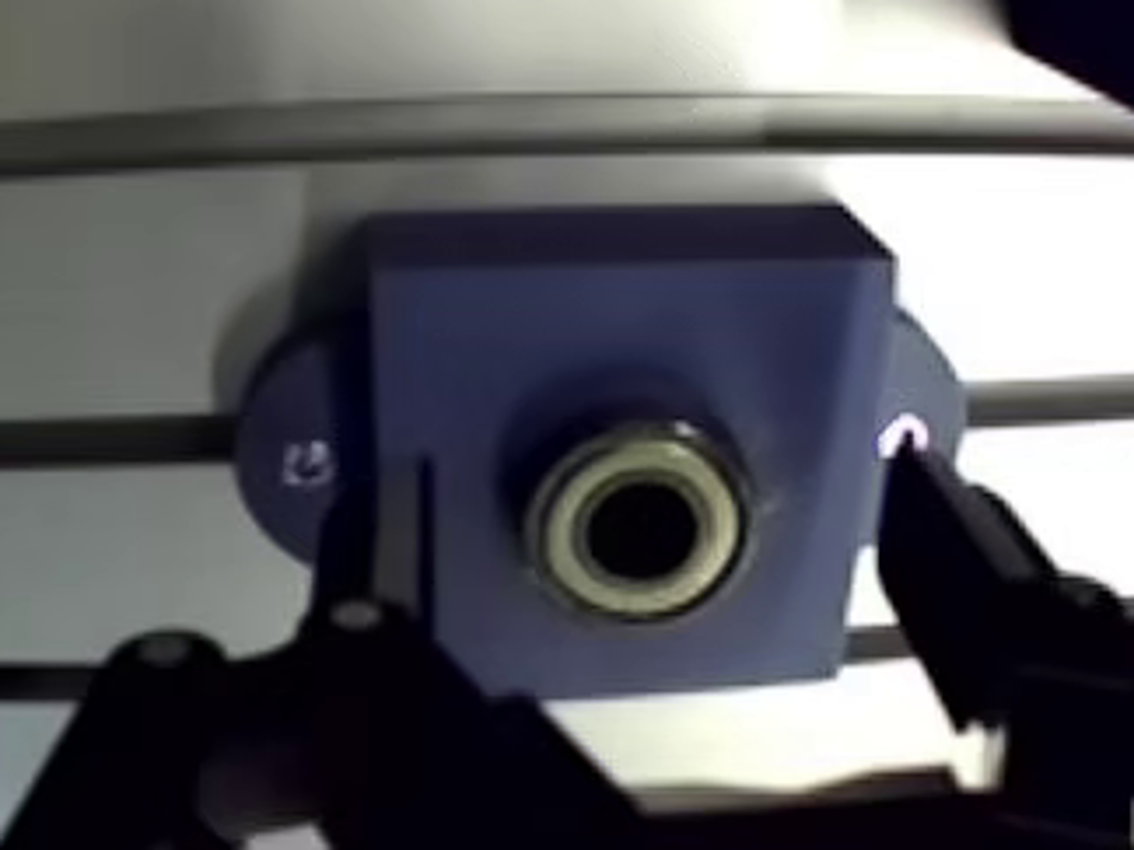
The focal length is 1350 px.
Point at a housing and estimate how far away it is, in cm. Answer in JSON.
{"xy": [460, 355], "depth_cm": 18.6}
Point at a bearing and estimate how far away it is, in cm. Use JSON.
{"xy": [628, 519], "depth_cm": 19.6}
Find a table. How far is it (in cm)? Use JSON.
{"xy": [5, 215], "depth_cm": 20.0}
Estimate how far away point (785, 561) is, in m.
0.203
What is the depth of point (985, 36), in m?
0.193
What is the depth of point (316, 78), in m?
0.192
